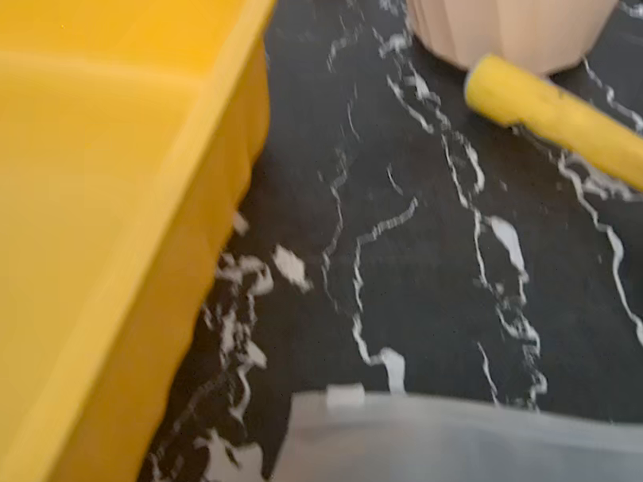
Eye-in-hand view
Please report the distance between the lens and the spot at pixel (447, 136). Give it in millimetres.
234 millimeters
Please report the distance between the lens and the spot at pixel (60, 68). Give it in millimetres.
272 millimeters
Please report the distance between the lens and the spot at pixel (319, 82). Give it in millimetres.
260 millimeters
